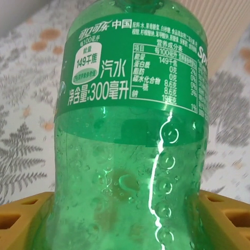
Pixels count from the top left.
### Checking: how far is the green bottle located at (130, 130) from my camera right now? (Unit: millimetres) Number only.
59

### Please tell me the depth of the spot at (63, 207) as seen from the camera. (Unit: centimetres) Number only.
6.1

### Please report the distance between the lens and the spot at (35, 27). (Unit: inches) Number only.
16.1

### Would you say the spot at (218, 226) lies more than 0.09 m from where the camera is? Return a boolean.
False

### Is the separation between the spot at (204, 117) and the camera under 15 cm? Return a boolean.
True

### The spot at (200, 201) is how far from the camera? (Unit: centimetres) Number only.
7.9

